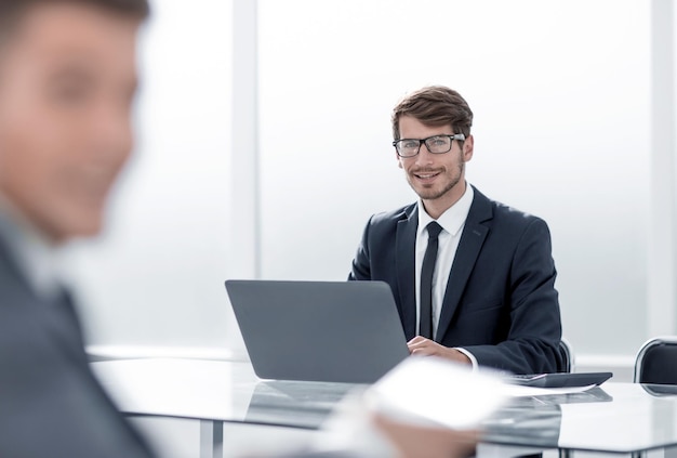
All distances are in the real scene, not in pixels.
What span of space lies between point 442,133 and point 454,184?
0.57 feet

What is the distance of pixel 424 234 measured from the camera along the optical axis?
10.7 ft

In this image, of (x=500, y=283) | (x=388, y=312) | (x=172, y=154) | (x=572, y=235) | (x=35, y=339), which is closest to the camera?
(x=35, y=339)

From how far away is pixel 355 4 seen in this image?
5191 millimetres

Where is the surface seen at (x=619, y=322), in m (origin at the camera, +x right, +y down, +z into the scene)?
(1.30, 0.43, 4.67)

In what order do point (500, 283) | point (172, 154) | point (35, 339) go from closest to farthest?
1. point (35, 339)
2. point (500, 283)
3. point (172, 154)

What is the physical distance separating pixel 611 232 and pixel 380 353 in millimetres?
2746

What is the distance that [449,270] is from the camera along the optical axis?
3154 millimetres

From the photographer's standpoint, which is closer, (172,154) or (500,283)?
(500,283)

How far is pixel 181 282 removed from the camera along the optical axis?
5625mm

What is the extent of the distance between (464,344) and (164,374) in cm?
89

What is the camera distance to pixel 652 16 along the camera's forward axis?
4.55 m

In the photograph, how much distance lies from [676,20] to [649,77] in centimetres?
28

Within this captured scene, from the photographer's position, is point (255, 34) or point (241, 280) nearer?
point (241, 280)

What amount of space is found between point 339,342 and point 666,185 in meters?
2.70

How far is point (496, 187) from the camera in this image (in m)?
4.89

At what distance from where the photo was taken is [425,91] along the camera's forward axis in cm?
328

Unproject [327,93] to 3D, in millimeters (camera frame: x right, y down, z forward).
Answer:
(-60, -709, 5281)

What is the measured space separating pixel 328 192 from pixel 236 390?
289 centimetres

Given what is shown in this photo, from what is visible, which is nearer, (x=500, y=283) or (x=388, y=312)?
(x=388, y=312)

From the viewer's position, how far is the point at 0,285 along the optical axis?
19.2 inches

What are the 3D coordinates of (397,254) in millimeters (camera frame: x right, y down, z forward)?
(192, 84, 3275)

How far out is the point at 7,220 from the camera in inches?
19.9
